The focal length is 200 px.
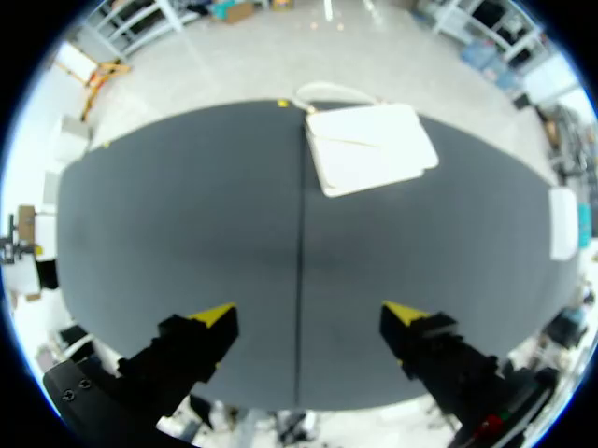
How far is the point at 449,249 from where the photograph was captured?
0.323m

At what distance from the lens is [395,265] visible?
322mm

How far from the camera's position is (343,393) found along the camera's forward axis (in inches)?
12.56

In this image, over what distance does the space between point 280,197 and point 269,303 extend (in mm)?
181

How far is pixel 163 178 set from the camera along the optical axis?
1.054ft

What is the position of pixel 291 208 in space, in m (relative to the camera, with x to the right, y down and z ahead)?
(-0.027, -0.038, 0.323)

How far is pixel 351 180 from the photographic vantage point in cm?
26.2

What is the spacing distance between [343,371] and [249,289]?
0.806 ft

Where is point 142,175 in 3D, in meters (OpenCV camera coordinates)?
(-0.374, -0.129, 0.321)

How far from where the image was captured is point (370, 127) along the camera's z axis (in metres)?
0.266

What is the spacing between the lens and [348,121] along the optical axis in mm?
267

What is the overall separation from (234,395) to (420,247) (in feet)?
1.671

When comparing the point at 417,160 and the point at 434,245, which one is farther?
the point at 434,245

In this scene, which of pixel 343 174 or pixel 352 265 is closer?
pixel 343 174

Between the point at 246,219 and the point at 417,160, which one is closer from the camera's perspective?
the point at 417,160

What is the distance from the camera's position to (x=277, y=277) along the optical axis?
0.321 meters

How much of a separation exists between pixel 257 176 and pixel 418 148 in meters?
0.273

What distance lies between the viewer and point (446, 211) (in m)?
0.324

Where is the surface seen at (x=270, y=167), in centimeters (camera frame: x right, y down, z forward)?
(-6.4, -11.0, 32.3)

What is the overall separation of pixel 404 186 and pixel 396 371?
0.383 meters

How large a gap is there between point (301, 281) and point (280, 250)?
0.061m
